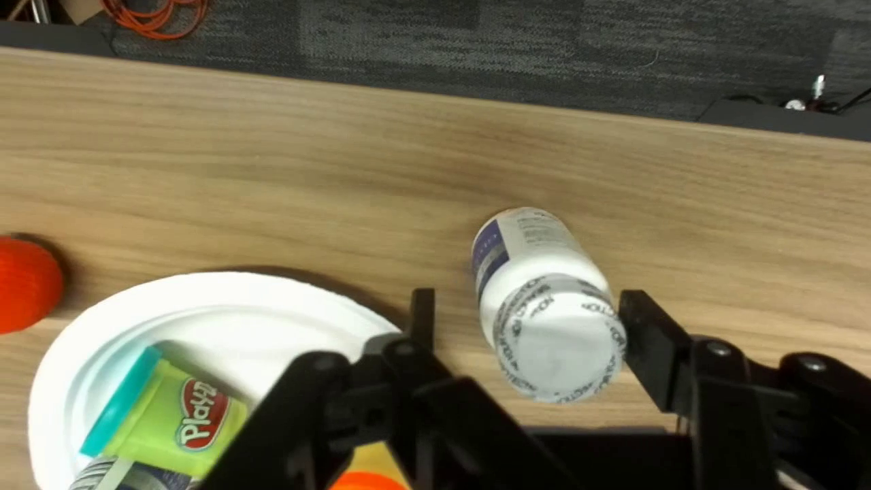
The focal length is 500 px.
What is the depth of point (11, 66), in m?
0.204
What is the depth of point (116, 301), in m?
0.217
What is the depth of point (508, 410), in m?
0.265
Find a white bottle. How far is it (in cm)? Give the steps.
Location: (554, 334)
Opposite edges: (482, 327), (606, 281)
Span in the image = sqrt((606 - 482)**2 + (327 - 281)**2) = 132 px
Real span ~ 4.1 cm
Distance = focal length * real span / span in the image = 500 * 4.1 / 132 = 15.5 cm
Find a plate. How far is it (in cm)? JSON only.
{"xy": [231, 322], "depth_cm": 24.3}
